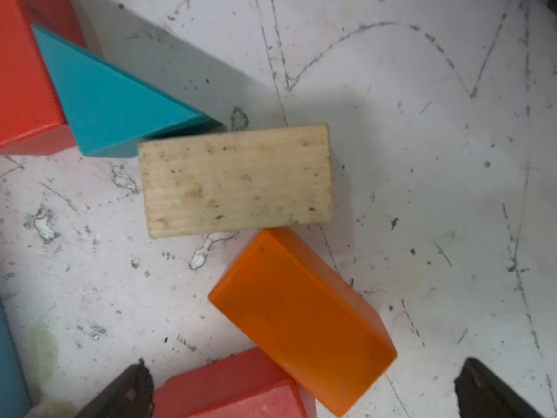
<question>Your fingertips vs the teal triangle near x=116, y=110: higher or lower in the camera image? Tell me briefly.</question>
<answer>In the camera image, the fingertips appear lower than the teal triangle near x=116, y=110.</answer>
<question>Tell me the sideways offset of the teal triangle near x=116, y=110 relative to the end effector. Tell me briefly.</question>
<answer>My estimate is 0.06 metres to the left.</answer>
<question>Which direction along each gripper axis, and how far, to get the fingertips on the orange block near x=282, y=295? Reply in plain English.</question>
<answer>To get to the orange block near x=282, y=295: 0.01 metres to the left, 0.01 metres up and 0.02 metres forward.</answer>
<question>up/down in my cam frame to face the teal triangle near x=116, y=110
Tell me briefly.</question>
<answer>Should be up.</answer>
